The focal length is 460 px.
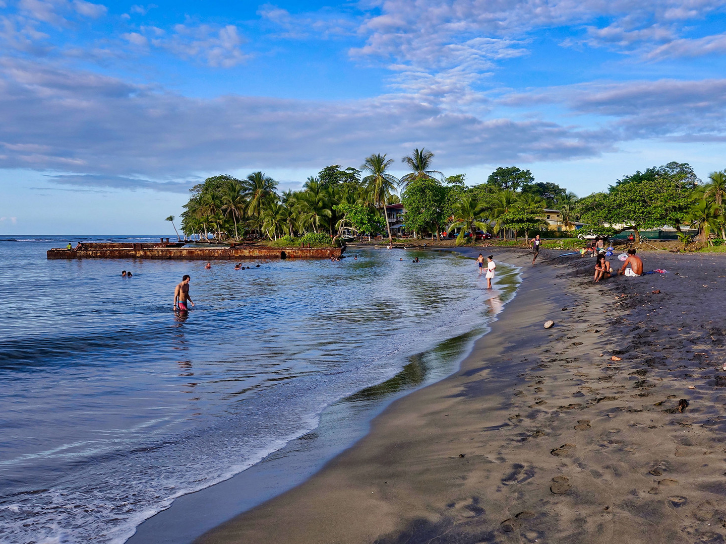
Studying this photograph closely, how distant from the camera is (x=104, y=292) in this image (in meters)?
27.5

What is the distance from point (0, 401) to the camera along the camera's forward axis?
8567 mm

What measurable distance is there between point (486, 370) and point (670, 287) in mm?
8935

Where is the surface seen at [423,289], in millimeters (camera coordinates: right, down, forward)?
(3310, 974, 24931)

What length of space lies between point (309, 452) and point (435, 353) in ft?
17.9

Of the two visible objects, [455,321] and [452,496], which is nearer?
[452,496]

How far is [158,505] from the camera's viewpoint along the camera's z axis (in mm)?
4599

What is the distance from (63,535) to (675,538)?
16.3ft

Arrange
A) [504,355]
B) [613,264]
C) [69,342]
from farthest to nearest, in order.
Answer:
[613,264] > [69,342] > [504,355]

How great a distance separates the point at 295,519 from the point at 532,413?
3.13 m

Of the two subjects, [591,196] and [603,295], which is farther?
[591,196]

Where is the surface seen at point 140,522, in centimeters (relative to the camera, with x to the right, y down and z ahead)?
(-203, 229, 431)

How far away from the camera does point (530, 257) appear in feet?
144

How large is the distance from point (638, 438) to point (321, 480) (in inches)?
126

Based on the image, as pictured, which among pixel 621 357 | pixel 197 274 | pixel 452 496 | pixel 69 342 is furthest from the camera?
pixel 197 274

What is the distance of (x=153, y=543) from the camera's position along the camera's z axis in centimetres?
393

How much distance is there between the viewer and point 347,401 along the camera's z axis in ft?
25.2

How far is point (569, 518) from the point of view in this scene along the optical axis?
3443mm

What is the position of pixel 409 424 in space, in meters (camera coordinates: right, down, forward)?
(0.61, 2.00, 6.04)

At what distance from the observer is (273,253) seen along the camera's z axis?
6280 centimetres

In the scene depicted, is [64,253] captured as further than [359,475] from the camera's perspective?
Yes

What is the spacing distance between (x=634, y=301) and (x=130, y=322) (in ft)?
53.5

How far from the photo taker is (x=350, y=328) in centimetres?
1496
